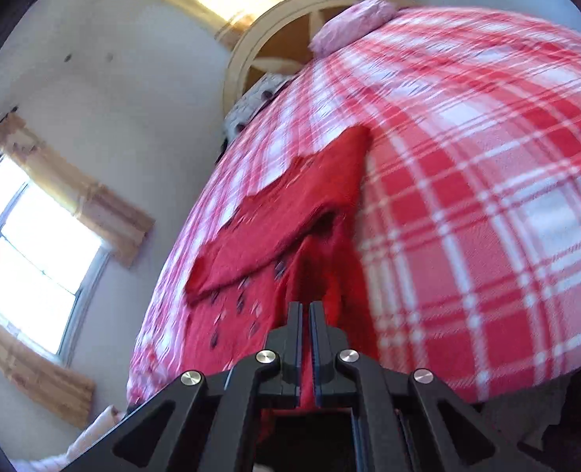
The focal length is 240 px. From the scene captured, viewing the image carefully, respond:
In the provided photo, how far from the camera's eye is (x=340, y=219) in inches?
8.28

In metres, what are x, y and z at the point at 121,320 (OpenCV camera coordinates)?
(-1.137, 0.544, 1.251)

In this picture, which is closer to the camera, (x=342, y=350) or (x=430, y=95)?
(x=342, y=350)

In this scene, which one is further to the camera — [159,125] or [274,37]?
[159,125]

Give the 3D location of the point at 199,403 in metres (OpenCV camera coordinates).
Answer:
(-0.029, 0.051, 0.058)

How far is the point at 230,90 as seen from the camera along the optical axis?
1696mm

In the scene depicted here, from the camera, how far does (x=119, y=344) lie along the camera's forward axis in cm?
116.5

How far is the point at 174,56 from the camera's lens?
148.1 centimetres

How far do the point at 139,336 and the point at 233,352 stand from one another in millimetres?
640

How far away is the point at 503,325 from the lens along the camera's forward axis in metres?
0.10

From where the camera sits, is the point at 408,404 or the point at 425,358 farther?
the point at 425,358

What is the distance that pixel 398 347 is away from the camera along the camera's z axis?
14.3 centimetres

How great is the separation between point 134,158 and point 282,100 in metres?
1.47

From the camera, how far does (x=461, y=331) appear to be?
0.378 ft

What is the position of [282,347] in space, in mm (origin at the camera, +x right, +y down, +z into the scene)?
(-3, 44, 88)

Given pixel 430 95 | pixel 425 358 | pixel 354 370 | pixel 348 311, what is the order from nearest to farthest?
pixel 354 370 → pixel 425 358 → pixel 348 311 → pixel 430 95

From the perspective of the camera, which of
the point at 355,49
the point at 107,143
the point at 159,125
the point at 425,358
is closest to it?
the point at 425,358

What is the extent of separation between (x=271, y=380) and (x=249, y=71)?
6.671ft

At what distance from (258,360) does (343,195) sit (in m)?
0.17

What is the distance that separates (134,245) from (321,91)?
149.8 centimetres

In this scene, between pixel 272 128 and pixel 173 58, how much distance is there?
5.448ft

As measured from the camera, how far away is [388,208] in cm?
20.4

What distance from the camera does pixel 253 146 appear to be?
0.88m
